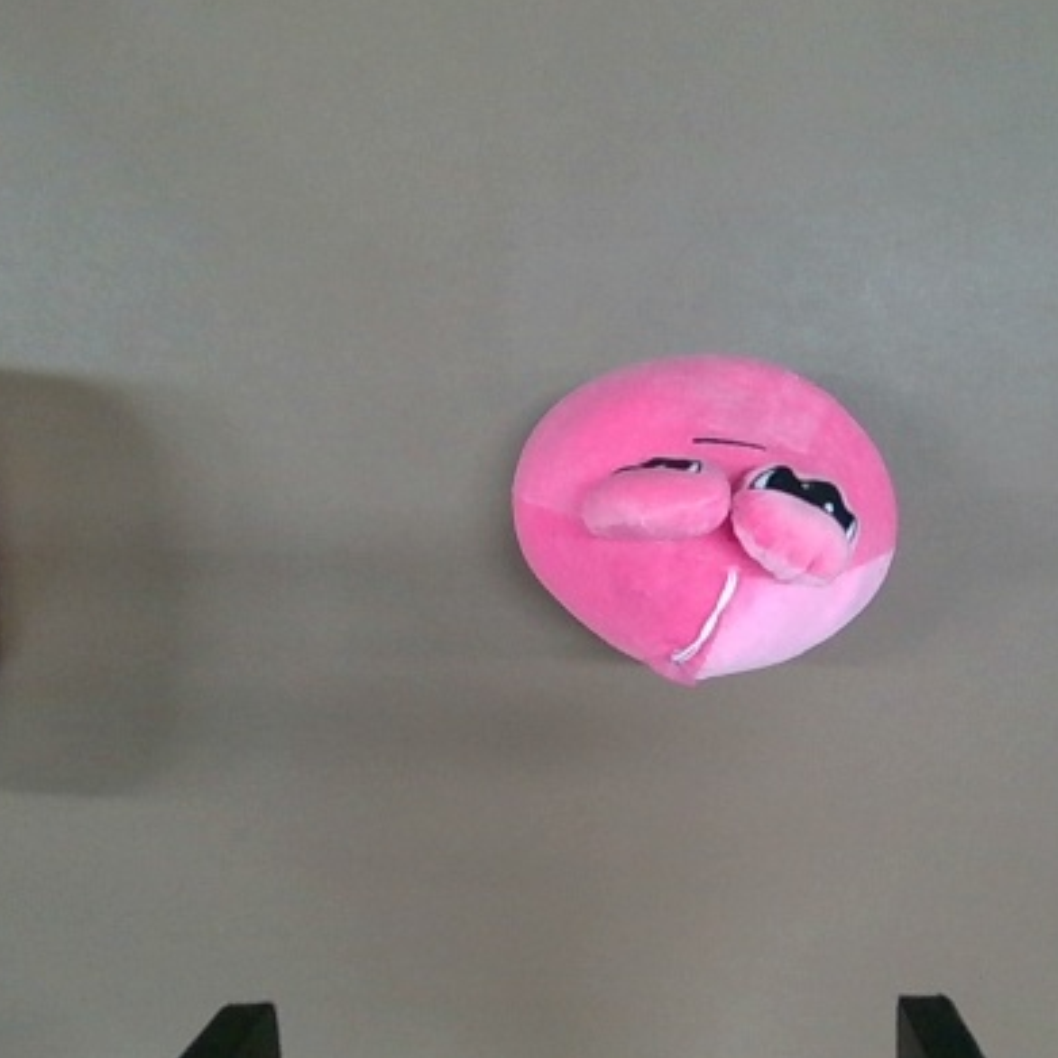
What's the minimum gripper opening that fits around the plush toy at <702, 499>? I need it in mm. Number only.
Answer:
170
What's the depth of the plush toy at <702, 499> in this frame? I need it in mm. Number only.
Answer:
419
